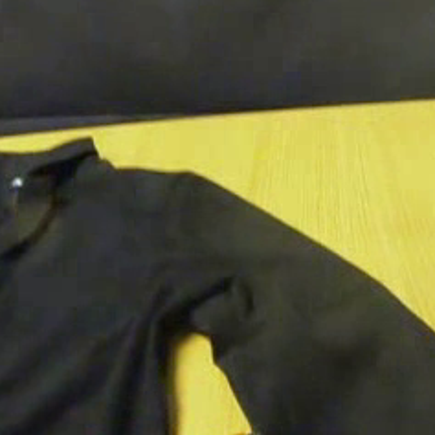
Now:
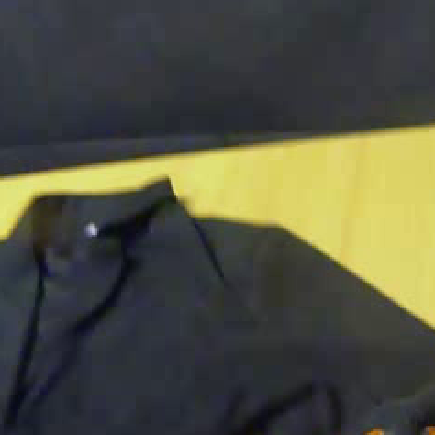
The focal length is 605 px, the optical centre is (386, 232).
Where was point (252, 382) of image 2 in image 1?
[176, 282]
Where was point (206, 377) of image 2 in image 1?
[133, 285]
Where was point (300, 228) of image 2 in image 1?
[213, 176]
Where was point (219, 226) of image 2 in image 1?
[139, 173]
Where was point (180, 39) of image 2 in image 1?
[102, 25]
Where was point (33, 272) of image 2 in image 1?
out of view
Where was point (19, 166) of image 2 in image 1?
out of view
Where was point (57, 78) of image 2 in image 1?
out of view
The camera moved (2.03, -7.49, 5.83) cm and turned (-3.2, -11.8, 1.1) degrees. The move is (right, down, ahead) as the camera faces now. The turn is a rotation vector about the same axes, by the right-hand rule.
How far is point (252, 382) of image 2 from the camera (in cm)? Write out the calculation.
Same point in image 1: (176, 282)
Lens distortion: too large to triangulate
Depth by eye ≈ 32.2 cm
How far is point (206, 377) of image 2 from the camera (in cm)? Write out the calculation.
Same point in image 1: (133, 285)
Lens distortion: too large to triangulate
Depth by eye ≈ 32.9 cm
